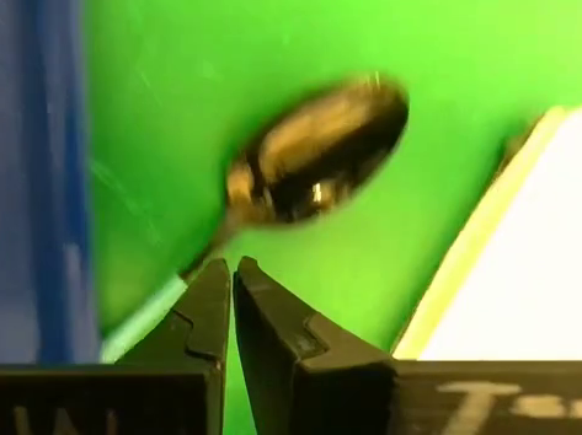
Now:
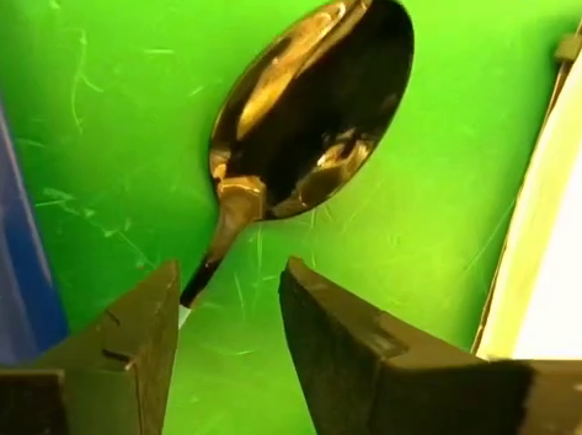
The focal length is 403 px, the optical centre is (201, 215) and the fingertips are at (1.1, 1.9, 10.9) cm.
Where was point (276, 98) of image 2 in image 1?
[294, 144]
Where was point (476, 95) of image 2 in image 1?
[441, 167]
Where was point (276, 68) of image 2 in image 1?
[301, 120]
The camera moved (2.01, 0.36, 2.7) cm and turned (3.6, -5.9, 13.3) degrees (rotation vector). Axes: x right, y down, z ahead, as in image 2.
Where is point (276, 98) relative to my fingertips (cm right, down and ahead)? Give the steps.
Match in image 1: (294, 144)
Lens distortion: small
With the camera's turn undone = (294, 144) rotated by (-3.6, 5.9, -13.3) degrees = (321, 143)
Disparity in x = 321 - 276 = 45 px
Pixels from centre = 321 - 201 = 120 px
Depth = (focal length * move right - pixels from centre * move ahead) / disparity = (403 * 2.01 - 120 * 2.7) / 45 = (810.03 - 324) / 45 = 486.03 / 45 = 10.8 cm
Right of the camera = (x - centre x) * depth / focal length = (276 - 201) * 10.8 / 403 = 2.0 cm
Down from the camera = (y - centre y) * depth / focal length = (98 - 215) * 10.8 / 403 = -3.1 cm
Offset = (right, down, depth) - fingertips = (2.0, -3.1, 10.8) - (1.1, 1.9, 10.9) = (0.9, -5.0, -0.1) cm
Would the fingertips close on that exact spot? no
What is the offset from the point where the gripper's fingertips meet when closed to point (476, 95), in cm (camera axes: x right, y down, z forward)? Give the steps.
Match in image 1: (441, 167)
Lens distortion: small
With the camera's turn undone = (441, 167) rotated by (-3.6, 5.9, -13.3) degrees = (482, 128)
Disparity in y = 128 - 95 = 33 px
Pixels from centre = 128 - 215 = -87 px
Depth = (focal length * move down - pixels from centre * move ahead) / disparity = (403 * 0.36 - (-87) * 2.7) / 33 = (145.08 - (-234.9)) / 33 = 379.98 / 33 = 11.5 cm
Right of the camera ≈ 8.0 cm
Down from the camera ≈ -3.5 cm
Offset = (right, down, depth) - fingertips = (8.0, -3.5, 11.5) - (1.1, 1.9, 10.9) = (6.9, -5.4, 0.6) cm
Would the fingertips close on that exact spot? no
